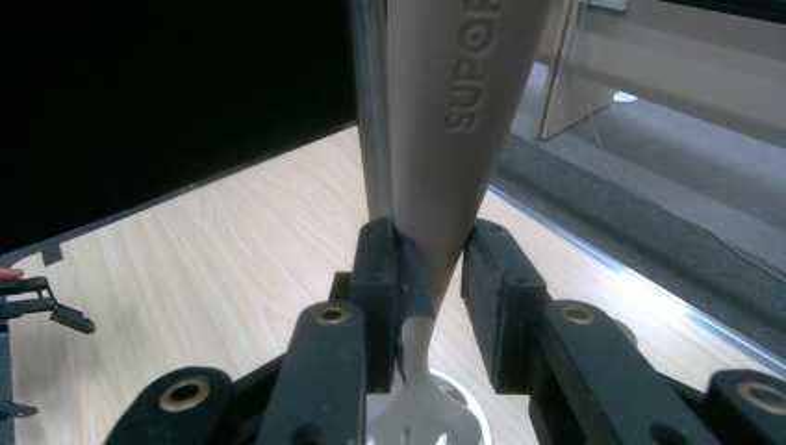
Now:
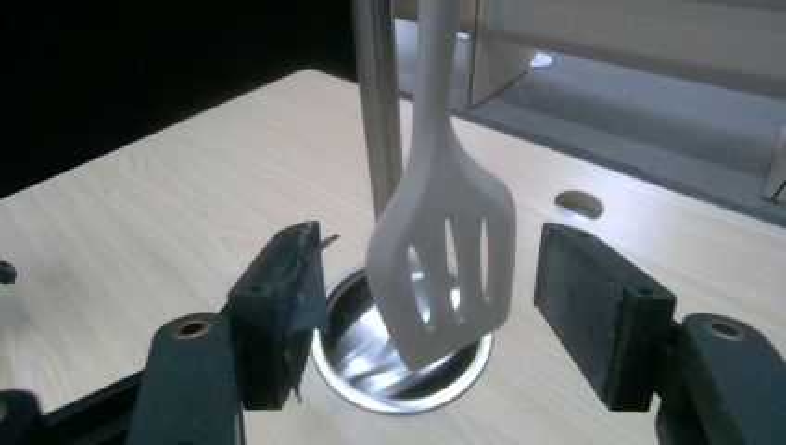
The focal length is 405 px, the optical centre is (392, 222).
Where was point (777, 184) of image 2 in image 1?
out of view
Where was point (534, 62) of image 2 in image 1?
[617, 97]
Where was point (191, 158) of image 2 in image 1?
[253, 212]
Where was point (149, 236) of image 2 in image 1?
[205, 294]
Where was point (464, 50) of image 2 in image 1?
[542, 79]
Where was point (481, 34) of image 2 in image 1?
[562, 67]
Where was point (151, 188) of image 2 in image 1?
[214, 240]
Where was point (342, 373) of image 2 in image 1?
out of view
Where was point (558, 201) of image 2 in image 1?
hidden
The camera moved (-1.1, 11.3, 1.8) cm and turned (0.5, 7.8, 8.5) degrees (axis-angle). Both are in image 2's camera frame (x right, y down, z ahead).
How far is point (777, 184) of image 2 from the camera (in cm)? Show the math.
Same point in image 1: out of view, so can't triangulate
Depth by eye: about 144.8 cm
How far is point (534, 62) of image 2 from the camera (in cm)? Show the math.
Same point in image 1: (617, 97)
Lens distortion: small
Without the rotation = (617, 97) rotated by (-0.5, -7.8, -8.5) degrees = (530, 82)
Parallax in y = 82 - 62 = 20 px
Pixels from centre = 82 - 222 = -140 px
Depth = (focal length * move down - pixels from centre * move ahead) / parallax = (405 * 11.3 - (-140) * 1.8) / 20 = (4576.5 - (-252)) / 20 = 4828.5 / 20 = 241.4 cm
